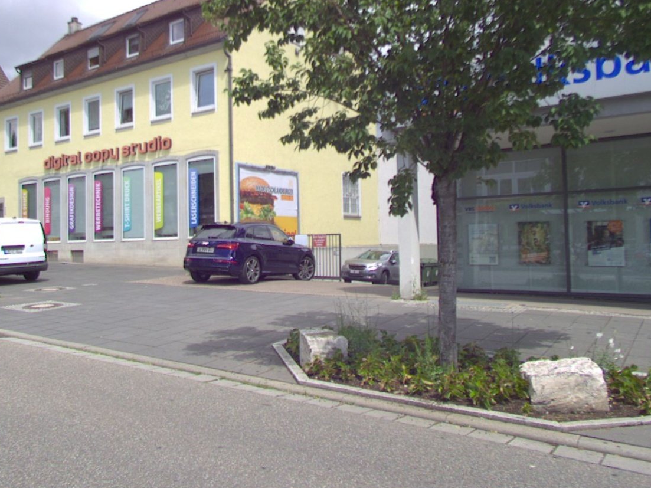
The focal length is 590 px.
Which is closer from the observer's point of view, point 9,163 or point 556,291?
point 556,291

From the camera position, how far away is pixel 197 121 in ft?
66.4

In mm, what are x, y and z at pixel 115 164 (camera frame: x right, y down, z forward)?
(-8314, -3068, 22440)

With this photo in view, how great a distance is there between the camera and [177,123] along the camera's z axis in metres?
20.7

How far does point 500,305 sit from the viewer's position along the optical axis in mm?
10236

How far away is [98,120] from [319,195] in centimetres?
963

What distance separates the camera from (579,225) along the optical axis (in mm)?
11970

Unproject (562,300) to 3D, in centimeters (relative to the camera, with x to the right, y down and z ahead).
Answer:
(419, 97, 1118)

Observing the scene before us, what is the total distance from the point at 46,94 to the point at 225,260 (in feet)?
51.0

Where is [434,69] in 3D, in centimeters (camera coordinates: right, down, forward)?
(101, -160, 565)

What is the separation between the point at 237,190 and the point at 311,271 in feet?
13.1

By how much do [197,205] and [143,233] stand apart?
9.64ft

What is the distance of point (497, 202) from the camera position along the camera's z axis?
42.2ft

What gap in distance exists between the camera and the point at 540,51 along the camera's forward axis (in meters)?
5.13

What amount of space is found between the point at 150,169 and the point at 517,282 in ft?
46.3

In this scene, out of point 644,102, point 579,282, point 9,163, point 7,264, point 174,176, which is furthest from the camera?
point 9,163

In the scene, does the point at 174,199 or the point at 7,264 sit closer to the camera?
the point at 7,264

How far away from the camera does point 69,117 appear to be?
23.9 m

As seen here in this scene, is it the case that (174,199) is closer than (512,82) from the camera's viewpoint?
No

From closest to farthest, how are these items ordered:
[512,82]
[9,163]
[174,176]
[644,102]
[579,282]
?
[512,82]
[644,102]
[579,282]
[174,176]
[9,163]

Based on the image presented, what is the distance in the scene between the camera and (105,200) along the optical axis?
22871 mm

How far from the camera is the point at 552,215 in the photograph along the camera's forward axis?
12.3 metres

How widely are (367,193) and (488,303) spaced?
701 inches
